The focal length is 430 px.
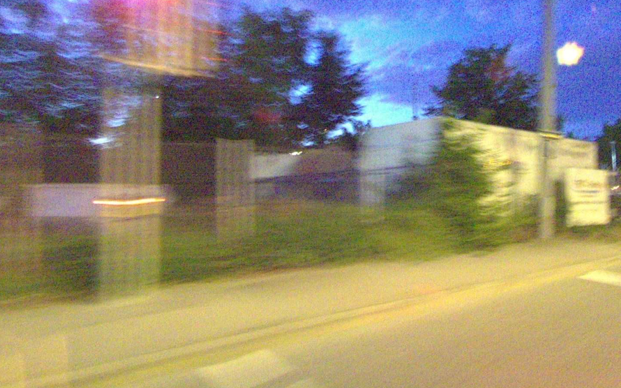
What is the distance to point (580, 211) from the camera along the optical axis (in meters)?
11.7

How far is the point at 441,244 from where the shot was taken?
26.2 ft

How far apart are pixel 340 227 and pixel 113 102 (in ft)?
39.6

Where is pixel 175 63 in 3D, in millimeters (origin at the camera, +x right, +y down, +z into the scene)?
(-1284, -1206, 4117)

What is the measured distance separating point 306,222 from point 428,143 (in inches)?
156

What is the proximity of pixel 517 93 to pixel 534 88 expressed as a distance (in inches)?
64.9

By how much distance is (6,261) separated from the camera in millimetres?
4661

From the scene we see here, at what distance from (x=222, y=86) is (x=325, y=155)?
4.30m

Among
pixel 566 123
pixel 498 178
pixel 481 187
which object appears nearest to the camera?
pixel 481 187

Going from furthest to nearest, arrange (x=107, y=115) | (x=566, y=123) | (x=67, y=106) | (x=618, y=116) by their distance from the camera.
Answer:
1. (x=618, y=116)
2. (x=566, y=123)
3. (x=107, y=115)
4. (x=67, y=106)

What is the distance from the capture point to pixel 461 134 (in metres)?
8.72

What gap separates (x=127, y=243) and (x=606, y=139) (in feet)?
161

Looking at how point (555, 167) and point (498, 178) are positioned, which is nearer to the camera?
point (498, 178)

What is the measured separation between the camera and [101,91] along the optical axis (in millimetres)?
15051

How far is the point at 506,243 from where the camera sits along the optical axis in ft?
27.9

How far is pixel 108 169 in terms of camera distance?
57.8ft

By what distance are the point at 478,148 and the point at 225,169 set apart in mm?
11594

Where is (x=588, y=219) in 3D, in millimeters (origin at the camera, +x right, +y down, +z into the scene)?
(7882, 699, 11946)

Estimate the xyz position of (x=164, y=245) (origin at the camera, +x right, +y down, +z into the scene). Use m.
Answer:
(-1.85, 0.63, 5.53)

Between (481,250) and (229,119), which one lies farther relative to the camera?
(229,119)

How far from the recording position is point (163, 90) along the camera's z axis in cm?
1592

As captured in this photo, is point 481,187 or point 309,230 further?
point 481,187

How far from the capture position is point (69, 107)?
13575 millimetres
